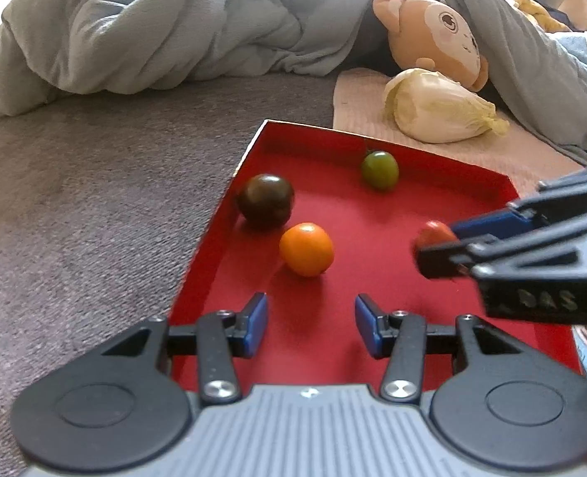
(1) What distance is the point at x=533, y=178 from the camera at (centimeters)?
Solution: 29.8 cm.
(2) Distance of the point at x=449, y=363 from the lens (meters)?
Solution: 0.156 m.
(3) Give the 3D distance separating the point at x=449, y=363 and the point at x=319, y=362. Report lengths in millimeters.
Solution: 79 mm.
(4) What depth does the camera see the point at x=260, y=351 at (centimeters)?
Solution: 15.7 cm.
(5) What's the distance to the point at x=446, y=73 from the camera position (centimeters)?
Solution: 35.5 cm.
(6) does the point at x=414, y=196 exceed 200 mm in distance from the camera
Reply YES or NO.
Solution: YES.
